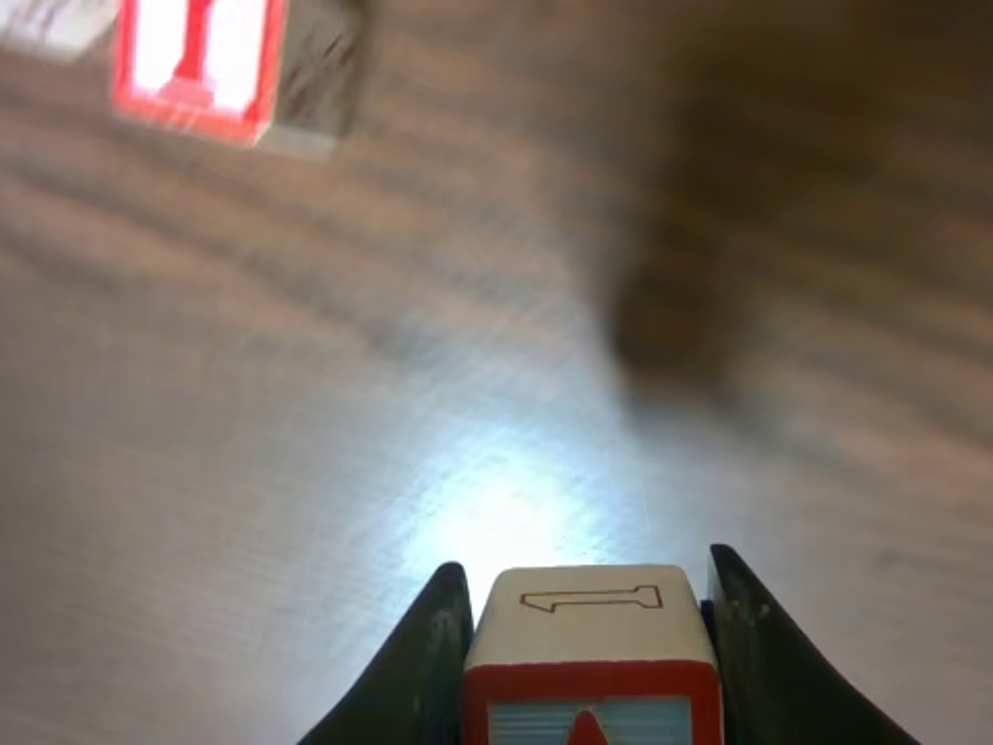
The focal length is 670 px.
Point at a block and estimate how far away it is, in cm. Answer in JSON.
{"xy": [590, 665], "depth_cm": 7.6}
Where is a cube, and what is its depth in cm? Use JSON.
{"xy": [52, 30], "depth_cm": 13.8}
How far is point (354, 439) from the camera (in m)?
0.162
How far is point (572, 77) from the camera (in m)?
0.138
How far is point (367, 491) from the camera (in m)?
0.164
